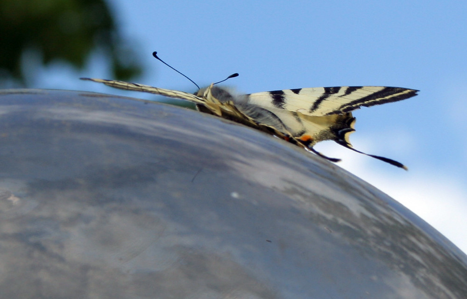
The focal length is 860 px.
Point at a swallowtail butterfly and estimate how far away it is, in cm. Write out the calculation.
Position in the image: (288, 110)
Edge pixels: (90, 80), (412, 96)
Apparent size = √((412 - 90)² + (96 - 80)²) = 322 px
True size ≈ 6.3 cm
Depth = focal length · true size / apparent size = 860 · 6.3 / 322 = 16.8 cm
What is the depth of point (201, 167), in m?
0.105
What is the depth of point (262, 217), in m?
0.101
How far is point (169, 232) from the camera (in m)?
0.097
